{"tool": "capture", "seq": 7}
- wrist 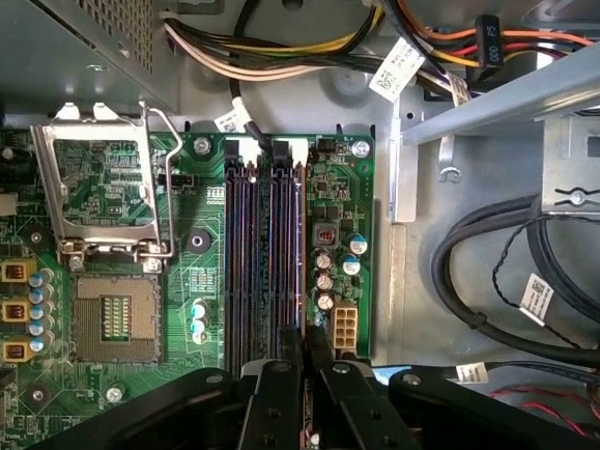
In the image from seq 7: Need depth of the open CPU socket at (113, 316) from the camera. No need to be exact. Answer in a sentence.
Its depth is about 190 mm.
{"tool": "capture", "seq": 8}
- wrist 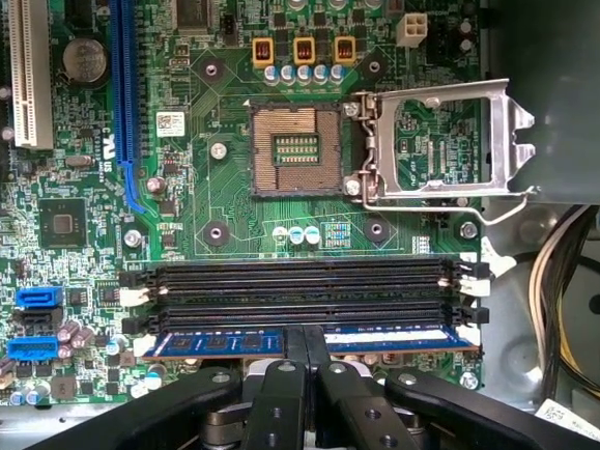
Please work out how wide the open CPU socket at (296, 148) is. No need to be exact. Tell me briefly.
Approximately 40 mm.
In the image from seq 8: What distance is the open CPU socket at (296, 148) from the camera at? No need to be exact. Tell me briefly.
Close to 190 mm.
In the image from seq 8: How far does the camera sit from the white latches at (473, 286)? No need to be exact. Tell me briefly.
177 mm.
